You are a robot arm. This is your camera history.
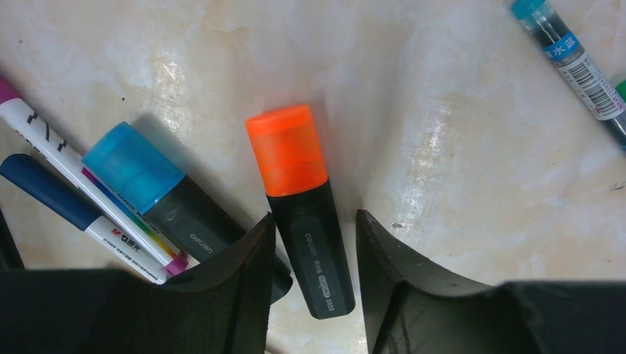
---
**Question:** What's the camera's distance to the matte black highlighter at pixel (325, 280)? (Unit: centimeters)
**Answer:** 15.1 centimeters.

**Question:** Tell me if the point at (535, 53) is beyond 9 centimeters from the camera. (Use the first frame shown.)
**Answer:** Yes.

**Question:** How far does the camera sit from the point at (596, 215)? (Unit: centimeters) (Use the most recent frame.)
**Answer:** 14.7 centimeters.

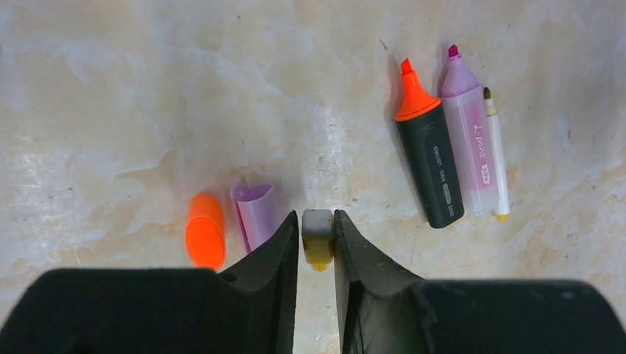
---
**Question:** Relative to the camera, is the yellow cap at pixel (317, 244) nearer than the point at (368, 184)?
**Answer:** Yes.

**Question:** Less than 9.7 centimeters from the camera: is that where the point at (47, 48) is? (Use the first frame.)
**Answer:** No.

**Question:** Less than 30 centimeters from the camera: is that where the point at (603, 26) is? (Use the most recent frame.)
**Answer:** Yes.

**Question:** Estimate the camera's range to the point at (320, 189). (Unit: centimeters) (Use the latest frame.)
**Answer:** 17.5 centimeters.

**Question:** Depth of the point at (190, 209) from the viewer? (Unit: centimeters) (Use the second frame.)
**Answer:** 14.8 centimeters.

